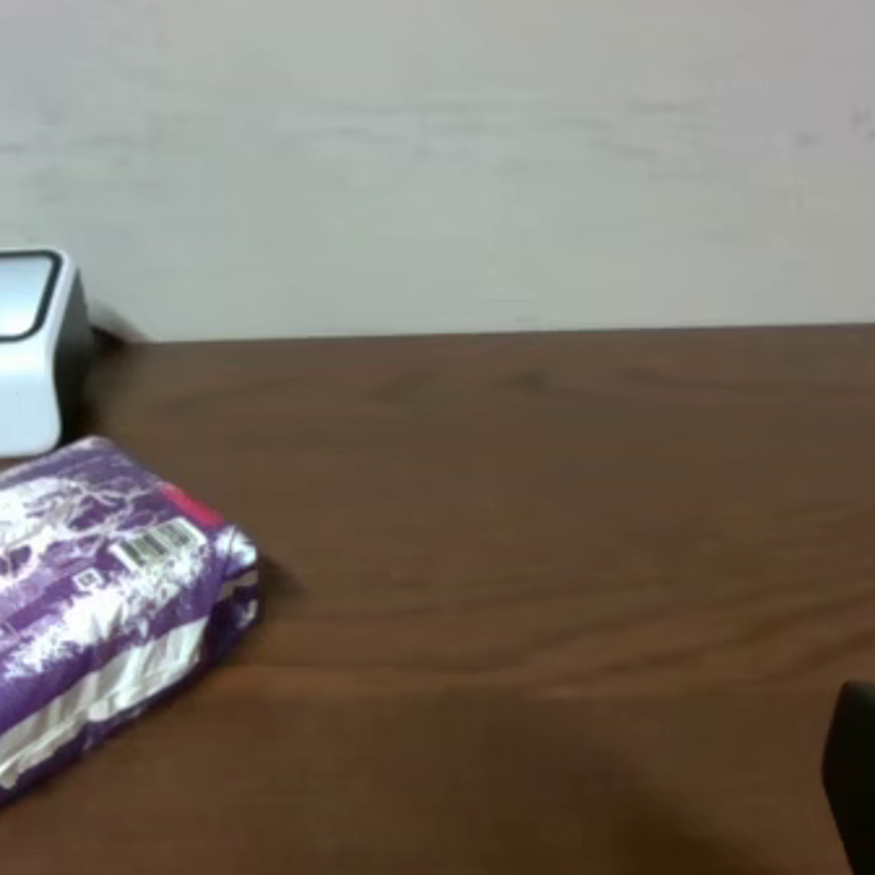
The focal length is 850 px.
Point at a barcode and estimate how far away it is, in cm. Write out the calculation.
Pixel: (167, 537)
Endpoints: (122, 559), (191, 529)
Apparent size = √((191 - 122)² + (559 - 529)²) = 75 px
True size ≈ 2.7 cm
Depth = focal length · true size / apparent size = 850 · 2.7 / 75 = 30.6 cm
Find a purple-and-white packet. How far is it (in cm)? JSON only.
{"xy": [45, 595], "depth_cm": 28.1}
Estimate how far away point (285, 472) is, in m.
0.456
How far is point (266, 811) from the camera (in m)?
0.277
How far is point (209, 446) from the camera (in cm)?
48.4
